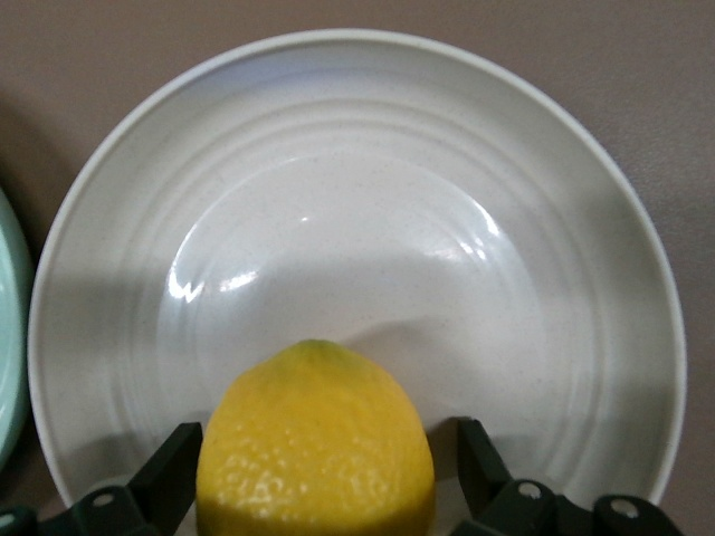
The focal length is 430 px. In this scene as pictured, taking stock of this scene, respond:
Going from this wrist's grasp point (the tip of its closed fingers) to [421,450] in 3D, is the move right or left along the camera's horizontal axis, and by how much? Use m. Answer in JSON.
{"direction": "right", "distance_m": 0.026}

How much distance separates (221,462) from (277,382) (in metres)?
0.022

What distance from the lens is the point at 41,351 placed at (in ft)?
0.454

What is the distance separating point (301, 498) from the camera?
92 millimetres

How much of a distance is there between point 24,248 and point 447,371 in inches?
5.91

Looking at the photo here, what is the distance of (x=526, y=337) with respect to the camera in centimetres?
13.4

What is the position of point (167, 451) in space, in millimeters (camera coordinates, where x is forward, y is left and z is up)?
(126, 57, -54)

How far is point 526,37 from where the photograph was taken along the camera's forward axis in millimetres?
136

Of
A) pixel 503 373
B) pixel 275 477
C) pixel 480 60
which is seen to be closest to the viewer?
pixel 275 477

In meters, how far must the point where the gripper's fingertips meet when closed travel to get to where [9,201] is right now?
0.151

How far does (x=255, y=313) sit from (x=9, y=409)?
88 millimetres

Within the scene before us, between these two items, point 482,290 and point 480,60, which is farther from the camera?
point 482,290

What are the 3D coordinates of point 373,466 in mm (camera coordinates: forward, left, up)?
(97, -3, -44)

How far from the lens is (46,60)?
0.523 ft

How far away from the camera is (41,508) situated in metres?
0.169

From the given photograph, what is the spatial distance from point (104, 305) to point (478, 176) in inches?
5.16

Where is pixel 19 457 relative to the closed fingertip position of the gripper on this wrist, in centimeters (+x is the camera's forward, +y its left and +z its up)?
(0.4, 12.3, -1.4)

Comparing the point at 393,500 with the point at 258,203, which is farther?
the point at 258,203

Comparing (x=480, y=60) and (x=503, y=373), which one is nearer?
(x=480, y=60)

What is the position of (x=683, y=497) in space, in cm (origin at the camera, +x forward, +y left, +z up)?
(13.3, -10.0, -7.1)

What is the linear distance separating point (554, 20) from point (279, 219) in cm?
10.8

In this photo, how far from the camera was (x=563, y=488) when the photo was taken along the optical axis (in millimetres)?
128

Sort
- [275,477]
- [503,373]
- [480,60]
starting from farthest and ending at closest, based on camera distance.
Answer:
[503,373] > [480,60] > [275,477]

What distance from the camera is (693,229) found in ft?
0.432

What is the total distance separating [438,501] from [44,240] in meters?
0.172

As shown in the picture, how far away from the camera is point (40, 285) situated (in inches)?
5.33
